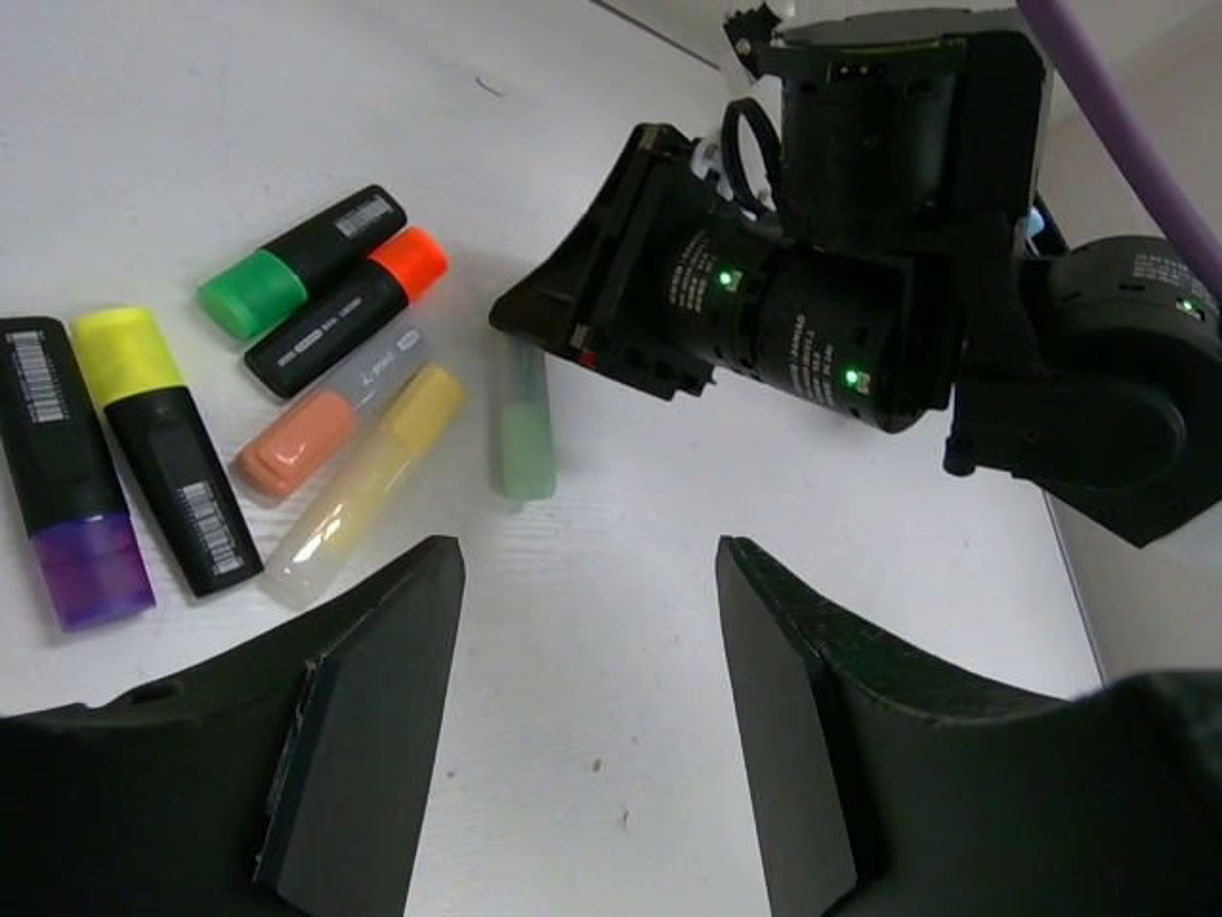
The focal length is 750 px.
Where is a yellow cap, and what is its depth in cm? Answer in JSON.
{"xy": [121, 348], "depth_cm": 25.4}
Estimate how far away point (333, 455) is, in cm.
30.4
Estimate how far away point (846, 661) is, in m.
0.082
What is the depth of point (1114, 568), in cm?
73.4
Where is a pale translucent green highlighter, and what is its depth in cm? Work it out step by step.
Position in the image: (527, 453)
Endpoints: (501, 419), (551, 418)
Apparent size = √((551 - 501)² + (419 - 418)²) = 50 px
Physical size ≈ 2.5 cm
Distance from the camera = focal length · physical size / apparent size = 750 · 2.5 / 50 = 37.5 cm
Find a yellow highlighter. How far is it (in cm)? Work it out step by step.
Position in the image: (316, 549)
Endpoints: (280, 596), (448, 373)
Apparent size = √((448 - 280)² + (596 - 373)²) = 279 px
Physical size ≈ 11.6 cm
Distance from the camera = focal length · physical size / apparent size = 750 · 11.6 / 279 = 31.2 cm
